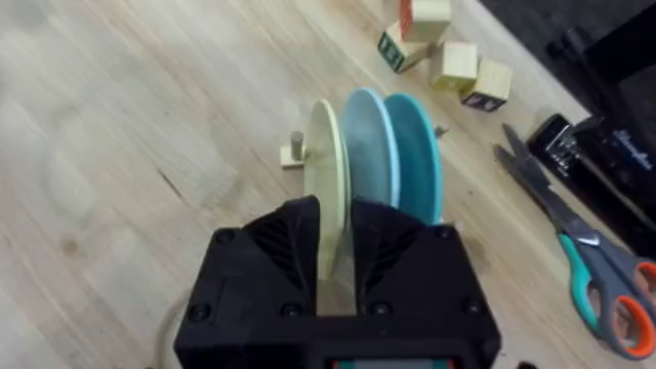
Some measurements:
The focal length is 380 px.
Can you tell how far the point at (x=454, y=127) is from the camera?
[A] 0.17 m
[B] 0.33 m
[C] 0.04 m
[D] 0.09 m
B
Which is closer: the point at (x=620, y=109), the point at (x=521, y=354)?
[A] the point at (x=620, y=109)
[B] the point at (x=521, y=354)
B
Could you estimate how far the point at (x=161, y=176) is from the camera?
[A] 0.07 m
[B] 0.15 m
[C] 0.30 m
C
